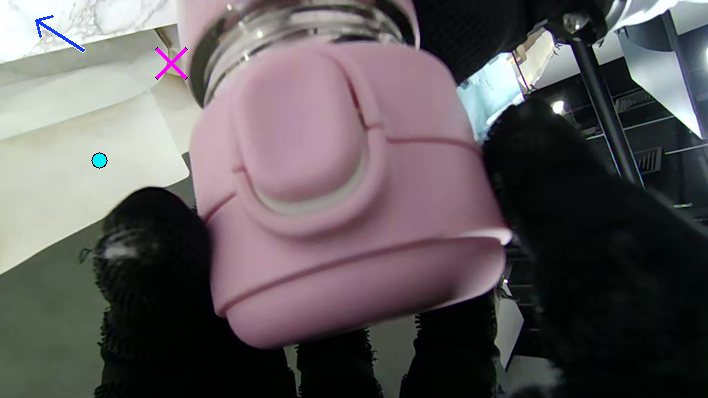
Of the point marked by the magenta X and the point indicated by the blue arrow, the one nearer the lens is the point indicated by the blue arrow.
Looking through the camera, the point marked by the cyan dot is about twenty-one inches away.
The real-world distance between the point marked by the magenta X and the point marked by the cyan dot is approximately eight inches.
